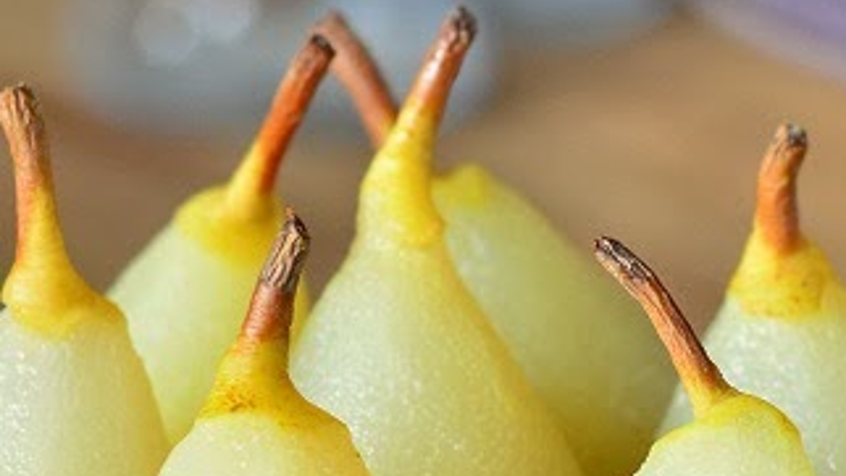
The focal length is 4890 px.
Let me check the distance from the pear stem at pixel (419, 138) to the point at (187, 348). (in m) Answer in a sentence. Measured point to point, the pear stem at pixel (419, 138) and the point at (187, 348) are 0.048 m apart.
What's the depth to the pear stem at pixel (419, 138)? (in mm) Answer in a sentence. The camera is separated from the pear stem at pixel (419, 138) by 646 mm.
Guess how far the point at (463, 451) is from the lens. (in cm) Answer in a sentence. The point at (463, 451) has a depth from the camera of 64.2 cm.
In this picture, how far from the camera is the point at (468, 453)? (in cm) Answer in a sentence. The distance between the lens and the point at (468, 453) is 64.2 cm.
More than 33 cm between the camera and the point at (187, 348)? yes
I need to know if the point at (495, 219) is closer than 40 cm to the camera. no
